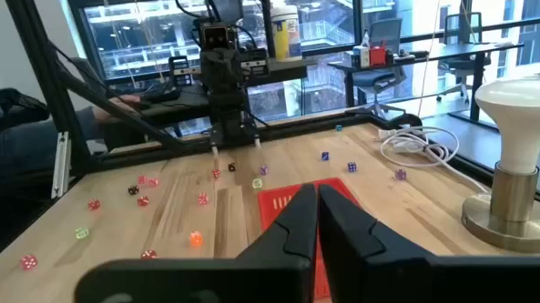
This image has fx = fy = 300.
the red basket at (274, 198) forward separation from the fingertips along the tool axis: 24.3 cm
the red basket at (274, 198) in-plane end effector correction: left: 3.4 cm and down: 15.0 cm
